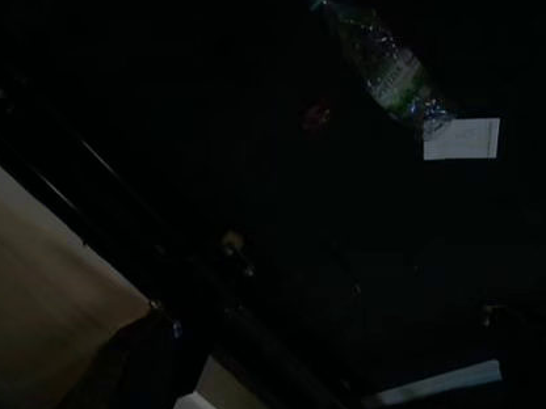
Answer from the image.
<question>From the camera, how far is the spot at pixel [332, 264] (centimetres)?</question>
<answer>76.6</answer>
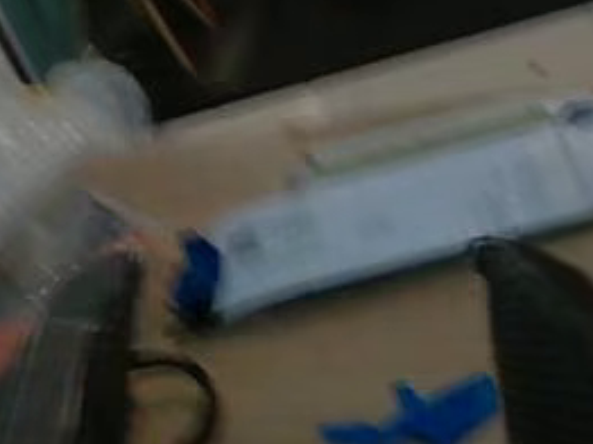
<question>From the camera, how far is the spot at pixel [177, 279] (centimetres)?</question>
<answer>42.0</answer>
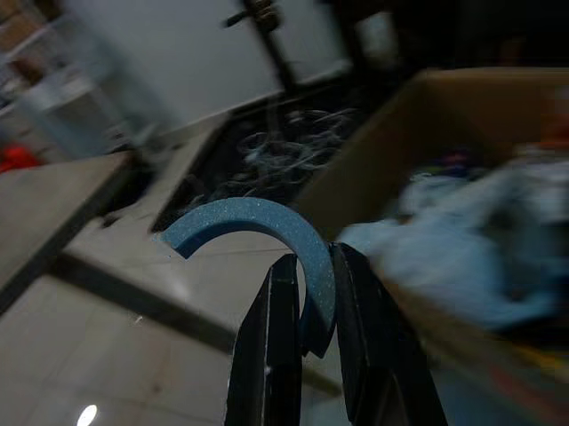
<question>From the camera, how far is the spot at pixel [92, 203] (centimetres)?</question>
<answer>53.5</answer>
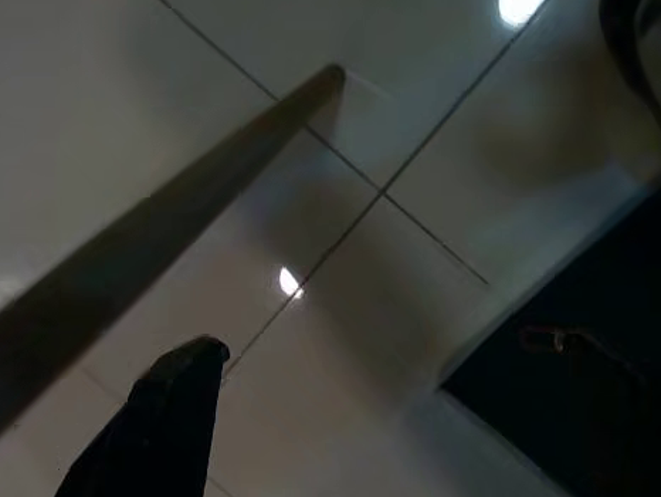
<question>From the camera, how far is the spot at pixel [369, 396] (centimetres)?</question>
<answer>80.5</answer>
